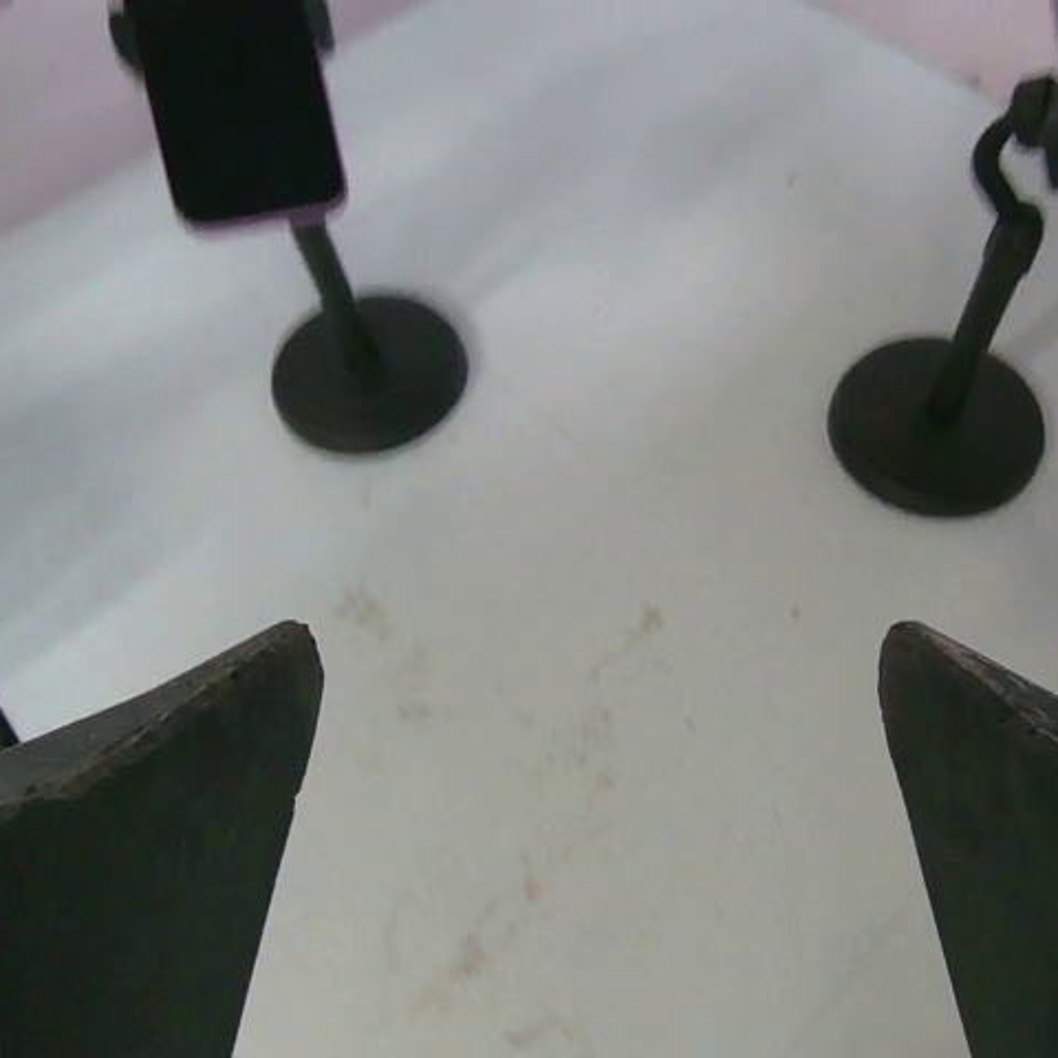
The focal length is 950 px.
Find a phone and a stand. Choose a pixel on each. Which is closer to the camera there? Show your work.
Phone: at (223, 49), depth: about 37.9 cm
Stand: at (373, 358), depth: about 53.5 cm
Comparison: 37.9 < 53.5
Closer: phone
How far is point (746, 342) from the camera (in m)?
0.553
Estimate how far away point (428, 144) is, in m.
0.653
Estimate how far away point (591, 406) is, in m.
0.537
